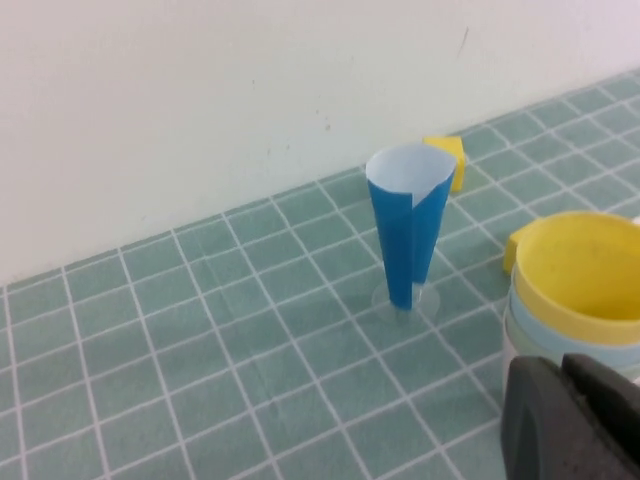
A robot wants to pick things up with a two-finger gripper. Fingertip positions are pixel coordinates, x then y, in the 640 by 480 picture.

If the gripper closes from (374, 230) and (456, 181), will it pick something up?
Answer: Yes

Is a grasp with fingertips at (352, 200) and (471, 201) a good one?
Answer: Yes

